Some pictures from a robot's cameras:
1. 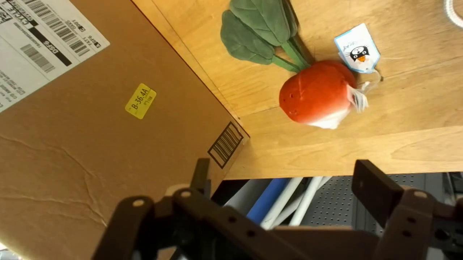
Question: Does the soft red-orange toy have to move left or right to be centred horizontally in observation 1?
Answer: left

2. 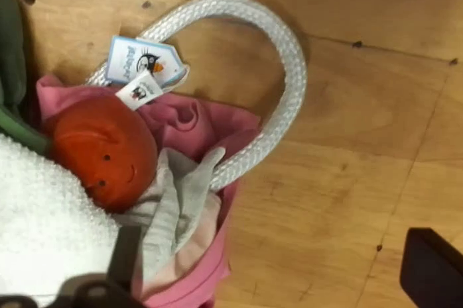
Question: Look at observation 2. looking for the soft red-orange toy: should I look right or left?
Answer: left

